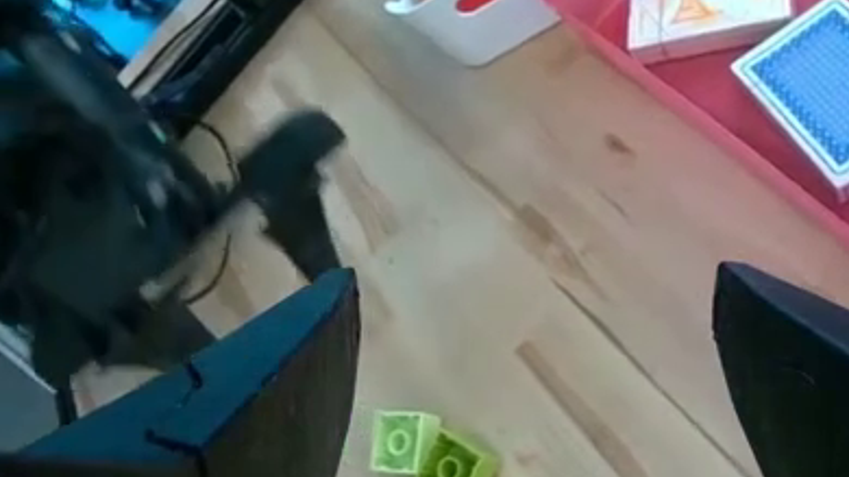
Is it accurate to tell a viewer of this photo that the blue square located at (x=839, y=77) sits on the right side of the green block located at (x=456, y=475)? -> Yes.
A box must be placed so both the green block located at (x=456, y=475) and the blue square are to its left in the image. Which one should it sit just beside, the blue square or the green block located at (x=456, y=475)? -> The blue square.
